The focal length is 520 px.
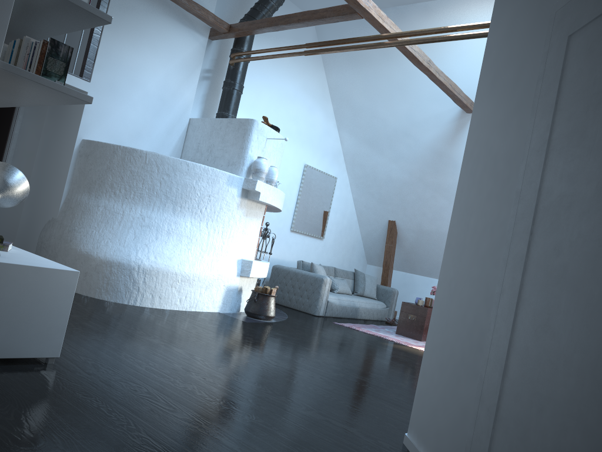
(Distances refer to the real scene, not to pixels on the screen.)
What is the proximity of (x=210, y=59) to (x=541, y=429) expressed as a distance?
6.70 metres

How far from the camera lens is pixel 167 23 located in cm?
649

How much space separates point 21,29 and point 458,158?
6767 mm

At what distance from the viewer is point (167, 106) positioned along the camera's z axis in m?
6.64

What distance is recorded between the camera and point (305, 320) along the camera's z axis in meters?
7.01

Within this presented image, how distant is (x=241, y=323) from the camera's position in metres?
5.56

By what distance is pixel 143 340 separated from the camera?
3.78 metres

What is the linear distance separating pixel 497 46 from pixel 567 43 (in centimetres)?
75

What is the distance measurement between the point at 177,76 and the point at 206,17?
0.82 m

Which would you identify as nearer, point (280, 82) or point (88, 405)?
point (88, 405)

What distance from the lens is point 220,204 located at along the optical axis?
234 inches

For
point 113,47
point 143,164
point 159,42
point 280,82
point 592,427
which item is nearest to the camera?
point 592,427

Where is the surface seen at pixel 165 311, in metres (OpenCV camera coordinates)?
(-1.37, 0.86, 5.28)

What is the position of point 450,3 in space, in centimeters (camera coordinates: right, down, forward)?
(208, -310, 728)

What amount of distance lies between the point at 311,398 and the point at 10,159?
4919 millimetres

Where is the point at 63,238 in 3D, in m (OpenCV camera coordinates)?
(-2.51, 0.13, 5.51)

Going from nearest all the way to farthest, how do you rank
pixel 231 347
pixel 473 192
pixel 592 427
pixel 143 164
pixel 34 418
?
pixel 592 427
pixel 34 418
pixel 473 192
pixel 231 347
pixel 143 164

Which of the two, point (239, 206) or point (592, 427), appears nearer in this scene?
point (592, 427)

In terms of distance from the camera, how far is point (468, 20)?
7234 millimetres

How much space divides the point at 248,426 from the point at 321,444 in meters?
0.35

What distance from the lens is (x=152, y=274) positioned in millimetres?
5280

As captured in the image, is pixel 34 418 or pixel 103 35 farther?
pixel 103 35

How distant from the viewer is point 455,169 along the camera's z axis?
28.2 ft
